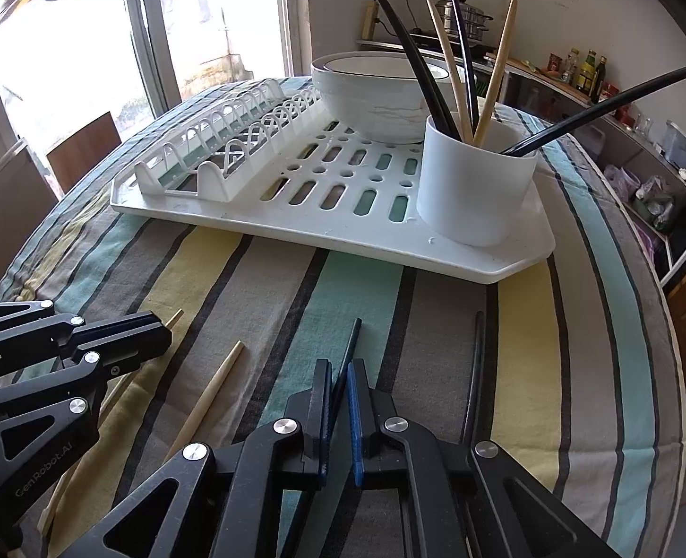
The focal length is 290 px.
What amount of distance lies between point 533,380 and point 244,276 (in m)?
0.170

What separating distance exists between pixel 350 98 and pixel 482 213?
0.458 feet

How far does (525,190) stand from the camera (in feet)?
0.439

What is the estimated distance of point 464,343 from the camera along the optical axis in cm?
13.6

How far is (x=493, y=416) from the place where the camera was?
0.112 metres

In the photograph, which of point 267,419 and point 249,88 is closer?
point 267,419

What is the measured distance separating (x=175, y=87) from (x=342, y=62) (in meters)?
1.005

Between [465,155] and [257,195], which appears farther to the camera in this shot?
[257,195]

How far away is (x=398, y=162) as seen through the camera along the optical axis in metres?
0.228

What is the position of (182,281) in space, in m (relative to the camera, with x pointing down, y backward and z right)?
(0.000, -0.161, -0.099)

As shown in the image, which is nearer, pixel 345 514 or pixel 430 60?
pixel 345 514

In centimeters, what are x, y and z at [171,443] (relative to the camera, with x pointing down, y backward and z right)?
(7.6, -10.3, -8.0)

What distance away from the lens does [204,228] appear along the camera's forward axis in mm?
190

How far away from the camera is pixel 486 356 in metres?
0.131

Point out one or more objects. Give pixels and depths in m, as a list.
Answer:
- black chopstick (348, 347): 0.134 m
- white utensil cup (475, 182): 0.130 m
- drying rack (291, 201): 0.195 m

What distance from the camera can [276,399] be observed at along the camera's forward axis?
12.0 cm

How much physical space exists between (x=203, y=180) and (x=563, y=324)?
0.845 ft

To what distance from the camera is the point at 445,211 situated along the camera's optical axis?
15.4 centimetres
